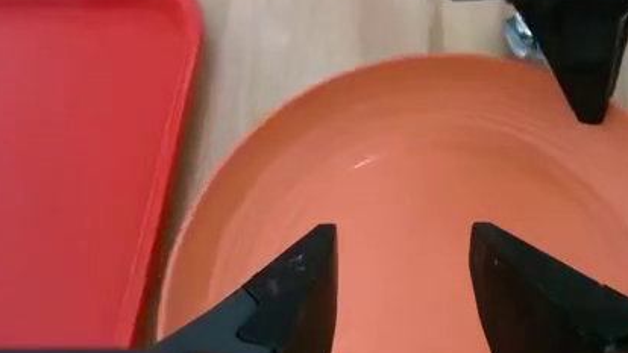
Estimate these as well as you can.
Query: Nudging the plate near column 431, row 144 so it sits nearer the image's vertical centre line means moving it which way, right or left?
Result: left
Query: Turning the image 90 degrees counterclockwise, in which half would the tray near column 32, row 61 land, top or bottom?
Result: bottom
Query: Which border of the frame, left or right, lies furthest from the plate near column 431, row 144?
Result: left
